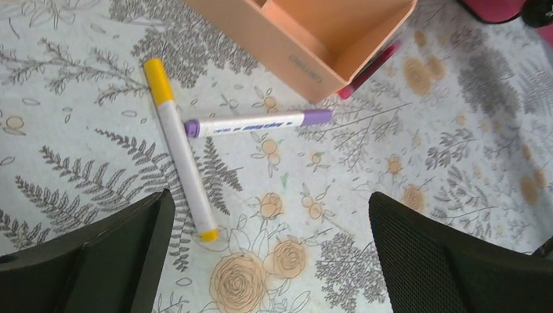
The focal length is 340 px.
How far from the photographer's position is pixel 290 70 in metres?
0.261

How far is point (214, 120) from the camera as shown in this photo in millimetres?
225

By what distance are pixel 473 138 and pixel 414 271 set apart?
13.95 inches

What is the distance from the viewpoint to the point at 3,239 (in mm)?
165

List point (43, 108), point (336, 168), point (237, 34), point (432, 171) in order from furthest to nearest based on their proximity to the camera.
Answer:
point (432, 171)
point (336, 168)
point (237, 34)
point (43, 108)

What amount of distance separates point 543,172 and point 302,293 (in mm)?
419

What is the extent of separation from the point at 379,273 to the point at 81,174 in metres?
0.230

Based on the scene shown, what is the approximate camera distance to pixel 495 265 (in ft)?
0.217

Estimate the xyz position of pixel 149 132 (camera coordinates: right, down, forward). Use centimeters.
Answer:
(-8.1, -1.5, 21.3)

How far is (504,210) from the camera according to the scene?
0.389m

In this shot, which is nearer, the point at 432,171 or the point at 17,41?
the point at 17,41

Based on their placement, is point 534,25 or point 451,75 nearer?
point 534,25

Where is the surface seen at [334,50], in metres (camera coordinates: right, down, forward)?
(0.053, -0.096, 0.304)

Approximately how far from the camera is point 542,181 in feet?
1.483

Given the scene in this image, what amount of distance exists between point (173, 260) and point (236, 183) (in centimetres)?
6.5

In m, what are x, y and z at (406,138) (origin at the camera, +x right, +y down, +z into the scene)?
(0.129, -0.018, 0.335)

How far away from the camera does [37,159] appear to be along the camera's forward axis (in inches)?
7.08

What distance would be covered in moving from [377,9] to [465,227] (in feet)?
0.780

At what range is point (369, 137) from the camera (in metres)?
0.310

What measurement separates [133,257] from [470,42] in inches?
19.46

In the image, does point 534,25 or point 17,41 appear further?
point 534,25

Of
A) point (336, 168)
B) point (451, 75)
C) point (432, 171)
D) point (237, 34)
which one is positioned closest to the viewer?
point (237, 34)

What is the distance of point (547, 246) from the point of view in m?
0.419
